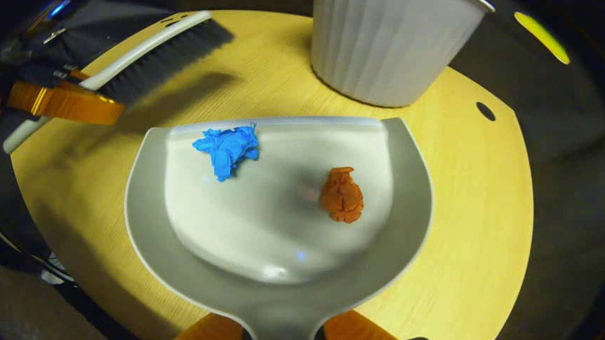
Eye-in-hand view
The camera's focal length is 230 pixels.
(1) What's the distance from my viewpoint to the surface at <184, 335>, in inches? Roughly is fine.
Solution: About 3 in from the camera.
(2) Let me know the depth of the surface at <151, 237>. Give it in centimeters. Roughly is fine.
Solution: Approximately 12 cm.
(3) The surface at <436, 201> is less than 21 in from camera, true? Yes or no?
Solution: Yes.
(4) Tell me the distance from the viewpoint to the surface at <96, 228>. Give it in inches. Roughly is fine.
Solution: About 7 in.
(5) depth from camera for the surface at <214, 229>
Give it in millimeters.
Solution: I'd say 155 mm.
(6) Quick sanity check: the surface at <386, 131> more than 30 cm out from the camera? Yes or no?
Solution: No.
